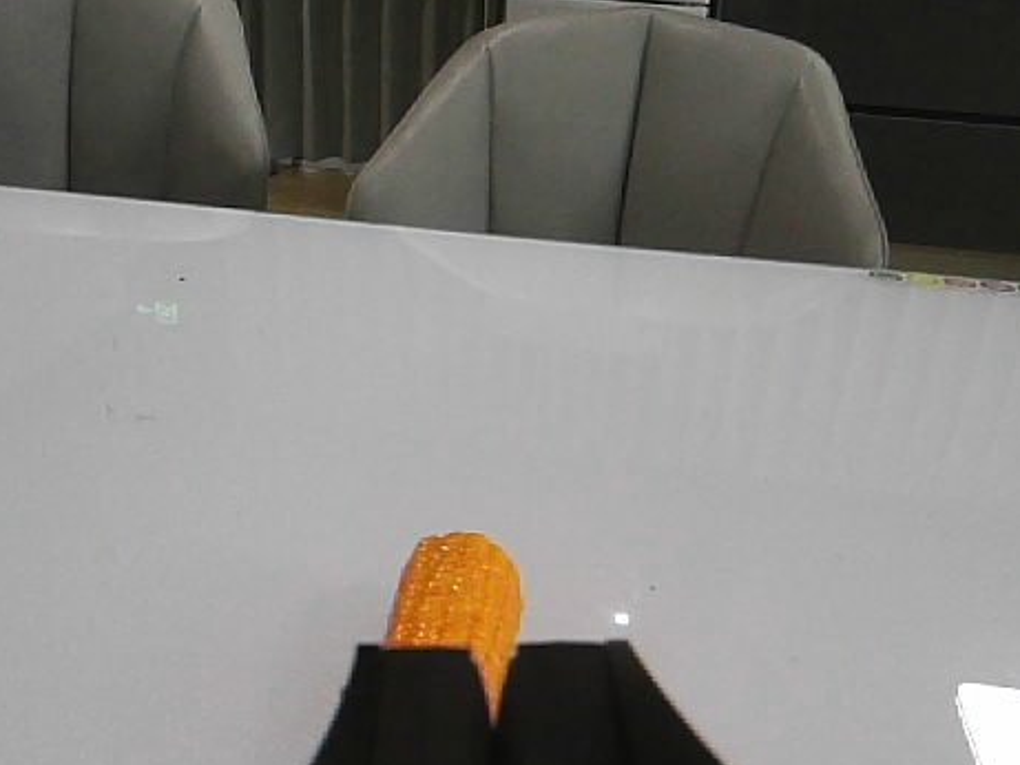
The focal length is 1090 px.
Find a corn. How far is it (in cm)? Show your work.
Position in the image: (456, 595)
Opposite edges: (396, 601), (516, 633)
Size in pixels = √((516 − 396)² + (633 − 601)²) = 124 px
Physical size ≈ 4.2 cm
Distance = focal length × physical size / size in pixels = 1090 × 4.2 / 124 = 36.9 cm
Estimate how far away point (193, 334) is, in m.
0.666
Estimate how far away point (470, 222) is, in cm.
103.3
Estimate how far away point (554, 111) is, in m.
1.033
